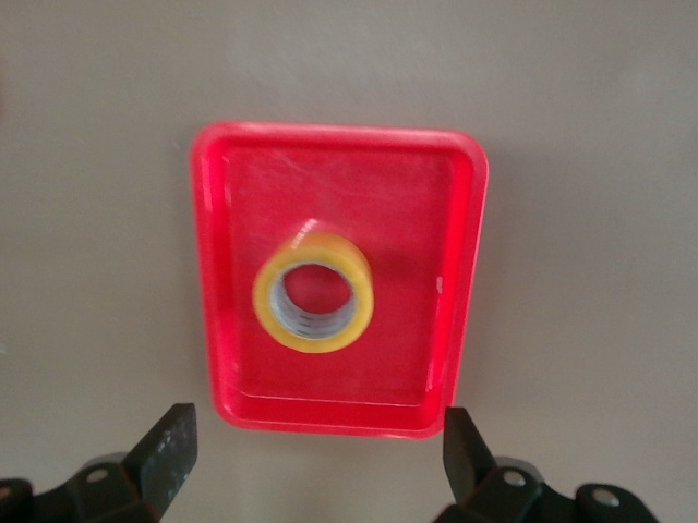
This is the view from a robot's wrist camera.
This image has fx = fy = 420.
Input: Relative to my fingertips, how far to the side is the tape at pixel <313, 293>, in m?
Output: Left: 0.027 meters.
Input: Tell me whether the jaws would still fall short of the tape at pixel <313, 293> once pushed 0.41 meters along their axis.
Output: No.
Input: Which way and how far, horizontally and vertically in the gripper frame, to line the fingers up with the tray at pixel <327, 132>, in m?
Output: Left: 0.008 meters, up: 0.151 meters.
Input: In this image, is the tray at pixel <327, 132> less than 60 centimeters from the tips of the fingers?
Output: Yes.
